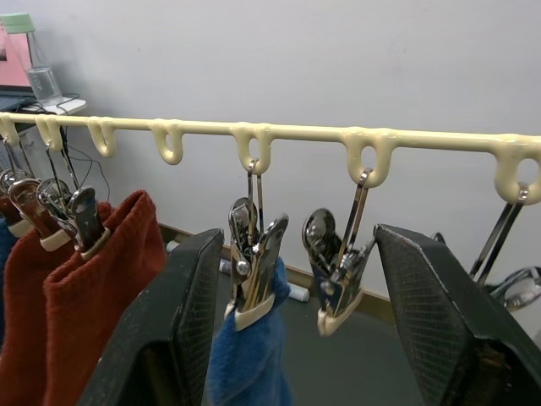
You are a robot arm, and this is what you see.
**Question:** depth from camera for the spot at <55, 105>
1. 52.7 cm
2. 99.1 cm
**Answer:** 2

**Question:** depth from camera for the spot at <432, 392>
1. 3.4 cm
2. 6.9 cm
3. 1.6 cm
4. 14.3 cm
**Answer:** 2

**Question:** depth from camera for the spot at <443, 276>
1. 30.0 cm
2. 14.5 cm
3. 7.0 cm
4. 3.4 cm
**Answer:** 3

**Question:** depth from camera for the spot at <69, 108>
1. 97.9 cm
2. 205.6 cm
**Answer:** 1

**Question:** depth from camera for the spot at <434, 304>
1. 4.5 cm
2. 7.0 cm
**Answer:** 2

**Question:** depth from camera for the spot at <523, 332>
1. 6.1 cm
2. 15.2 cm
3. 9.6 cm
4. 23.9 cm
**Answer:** 1

